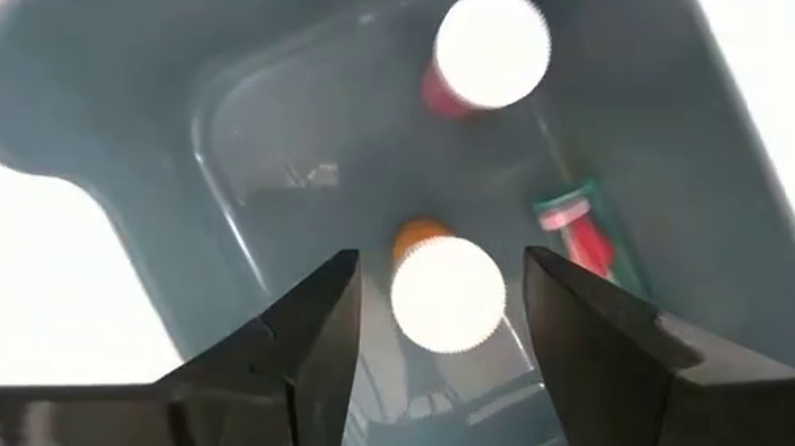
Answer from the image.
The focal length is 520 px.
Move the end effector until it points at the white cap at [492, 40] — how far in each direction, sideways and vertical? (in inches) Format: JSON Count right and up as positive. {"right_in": 0.4, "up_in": 1.8}
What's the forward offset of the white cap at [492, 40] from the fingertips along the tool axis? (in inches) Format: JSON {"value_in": 1.1}
